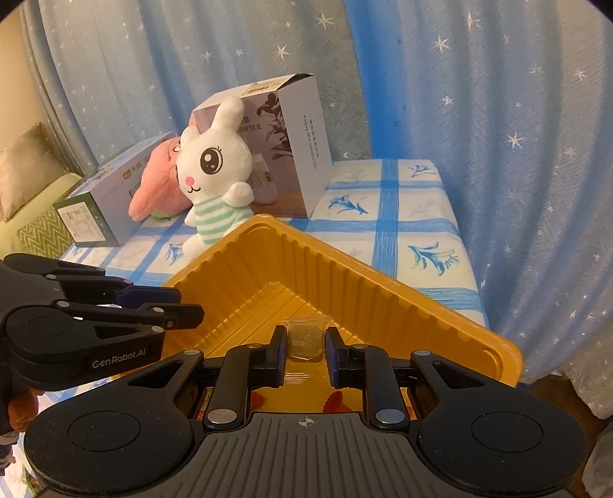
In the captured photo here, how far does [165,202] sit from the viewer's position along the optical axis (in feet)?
1.44

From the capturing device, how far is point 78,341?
0.09 metres

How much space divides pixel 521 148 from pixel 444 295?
33.2cm

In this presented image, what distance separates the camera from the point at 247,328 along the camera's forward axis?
0.908 ft

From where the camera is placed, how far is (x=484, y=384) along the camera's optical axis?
63 millimetres

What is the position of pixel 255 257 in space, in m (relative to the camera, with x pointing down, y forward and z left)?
(-0.008, 0.295, 0.051)

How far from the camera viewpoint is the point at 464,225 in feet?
1.66

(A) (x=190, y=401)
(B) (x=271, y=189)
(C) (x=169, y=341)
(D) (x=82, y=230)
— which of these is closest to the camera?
(A) (x=190, y=401)

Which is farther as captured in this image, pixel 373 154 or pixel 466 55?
pixel 373 154

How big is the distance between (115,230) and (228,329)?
1.147 feet

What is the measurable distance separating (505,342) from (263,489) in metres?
0.17

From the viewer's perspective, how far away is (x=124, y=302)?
174 millimetres

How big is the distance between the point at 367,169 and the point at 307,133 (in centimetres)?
15.2

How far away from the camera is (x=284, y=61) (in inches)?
15.82

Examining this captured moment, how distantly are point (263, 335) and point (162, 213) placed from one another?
0.33m

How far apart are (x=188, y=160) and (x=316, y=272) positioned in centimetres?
20.2

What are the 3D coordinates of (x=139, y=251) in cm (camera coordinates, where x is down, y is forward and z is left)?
(-2.4, 43.4, 28.4)

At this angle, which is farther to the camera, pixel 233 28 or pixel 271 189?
pixel 233 28

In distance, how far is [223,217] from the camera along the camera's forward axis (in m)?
0.32

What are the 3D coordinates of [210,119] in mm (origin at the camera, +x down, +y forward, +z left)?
(-192, 329, 124)

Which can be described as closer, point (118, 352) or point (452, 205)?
point (118, 352)

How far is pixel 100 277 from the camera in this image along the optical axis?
16.3 cm

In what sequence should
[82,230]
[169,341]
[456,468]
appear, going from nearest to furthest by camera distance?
[456,468] < [169,341] < [82,230]
